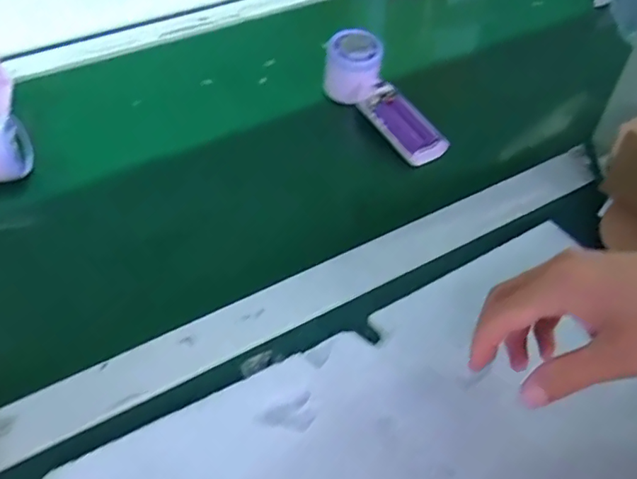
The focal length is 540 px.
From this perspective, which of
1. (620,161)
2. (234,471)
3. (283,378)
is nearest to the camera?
(234,471)

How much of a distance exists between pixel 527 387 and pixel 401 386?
85 mm

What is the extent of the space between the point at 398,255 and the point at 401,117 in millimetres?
147

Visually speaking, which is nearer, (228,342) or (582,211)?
(228,342)

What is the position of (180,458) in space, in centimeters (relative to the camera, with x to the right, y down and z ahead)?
(-8.1, 12.9, 31.7)

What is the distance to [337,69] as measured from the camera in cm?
54.7

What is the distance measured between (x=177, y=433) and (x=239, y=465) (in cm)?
4.4

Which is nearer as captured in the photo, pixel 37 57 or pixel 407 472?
pixel 407 472

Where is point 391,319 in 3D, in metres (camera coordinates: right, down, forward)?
(0.051, 0.057, 0.379)

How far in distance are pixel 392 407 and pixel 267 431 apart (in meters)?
0.079

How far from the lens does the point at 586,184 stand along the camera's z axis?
18.79 inches

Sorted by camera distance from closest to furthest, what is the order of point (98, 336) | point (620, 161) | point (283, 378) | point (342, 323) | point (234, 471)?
point (234, 471) < point (283, 378) < point (342, 323) < point (620, 161) < point (98, 336)

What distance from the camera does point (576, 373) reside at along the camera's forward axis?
277mm

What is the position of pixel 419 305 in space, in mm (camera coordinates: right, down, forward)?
(71, 47, 382)

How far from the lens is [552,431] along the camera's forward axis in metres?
0.329

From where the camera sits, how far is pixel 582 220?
1.439ft

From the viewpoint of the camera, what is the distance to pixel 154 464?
0.315 m

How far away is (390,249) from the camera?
0.453 m

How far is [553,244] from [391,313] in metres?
0.143

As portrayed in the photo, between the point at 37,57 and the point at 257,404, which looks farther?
the point at 37,57

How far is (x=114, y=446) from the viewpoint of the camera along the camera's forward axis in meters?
0.323

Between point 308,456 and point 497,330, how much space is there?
5.25 inches

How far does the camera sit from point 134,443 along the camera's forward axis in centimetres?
32.5
